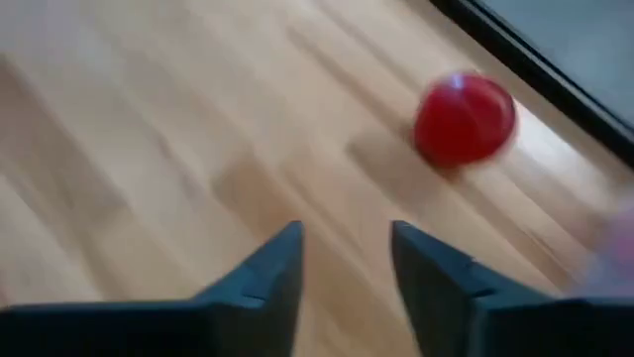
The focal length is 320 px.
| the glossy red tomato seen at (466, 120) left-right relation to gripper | right |
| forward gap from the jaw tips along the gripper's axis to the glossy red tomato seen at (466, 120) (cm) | 11.5 |
